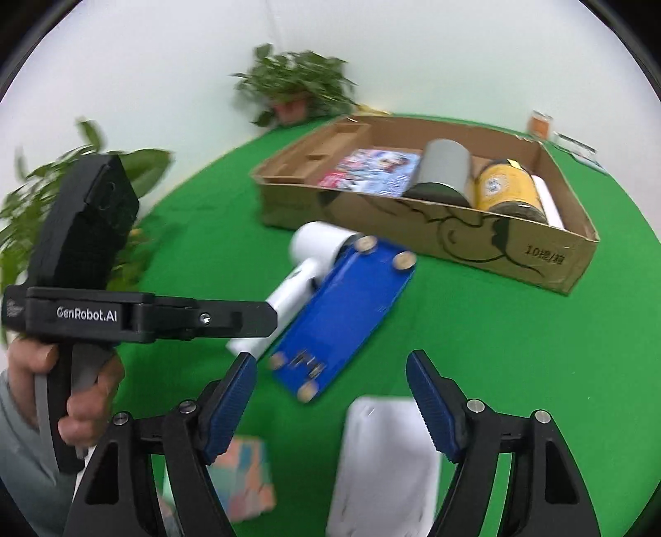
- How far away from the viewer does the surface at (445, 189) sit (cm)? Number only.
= 22.6
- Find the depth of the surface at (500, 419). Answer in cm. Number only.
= 6.0
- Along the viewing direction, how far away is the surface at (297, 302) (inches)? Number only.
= 9.1
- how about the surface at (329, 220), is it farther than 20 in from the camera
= Nope.
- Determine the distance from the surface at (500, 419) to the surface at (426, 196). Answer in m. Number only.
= 0.228
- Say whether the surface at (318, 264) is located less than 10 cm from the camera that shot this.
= Nope.
